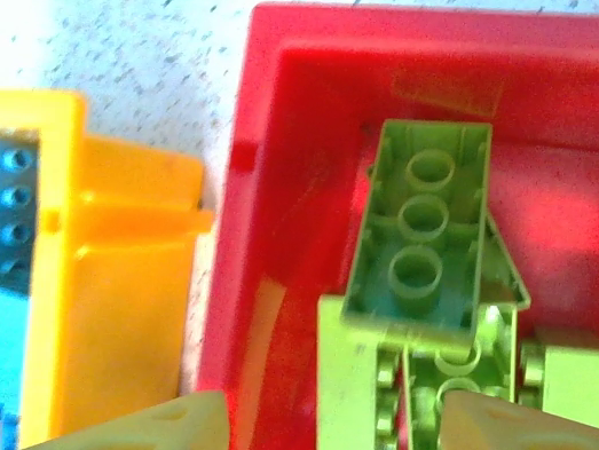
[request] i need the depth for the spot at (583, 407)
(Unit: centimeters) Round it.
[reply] 12 cm
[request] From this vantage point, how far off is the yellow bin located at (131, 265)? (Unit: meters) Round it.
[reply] 0.15 m
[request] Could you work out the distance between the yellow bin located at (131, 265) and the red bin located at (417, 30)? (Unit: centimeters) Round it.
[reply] 11 cm
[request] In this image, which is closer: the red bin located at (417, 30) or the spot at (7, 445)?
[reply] the red bin located at (417, 30)
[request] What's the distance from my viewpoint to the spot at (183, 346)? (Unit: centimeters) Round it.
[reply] 20 cm
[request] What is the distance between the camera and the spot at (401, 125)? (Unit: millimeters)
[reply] 128 mm
